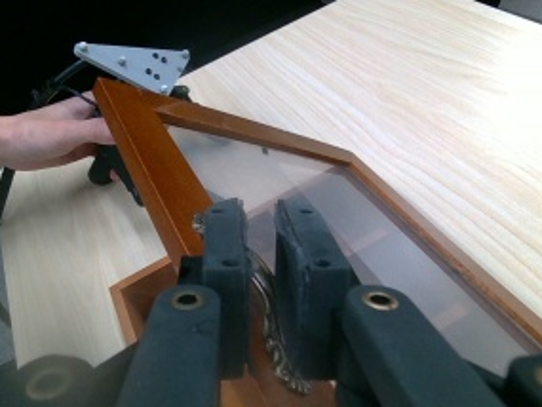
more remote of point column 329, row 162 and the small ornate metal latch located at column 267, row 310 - point column 329, row 162
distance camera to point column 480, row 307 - 26 cm
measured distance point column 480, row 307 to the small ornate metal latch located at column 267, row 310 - 21 cm
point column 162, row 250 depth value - 36 cm
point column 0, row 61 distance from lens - 78 cm
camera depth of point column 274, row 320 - 10 cm
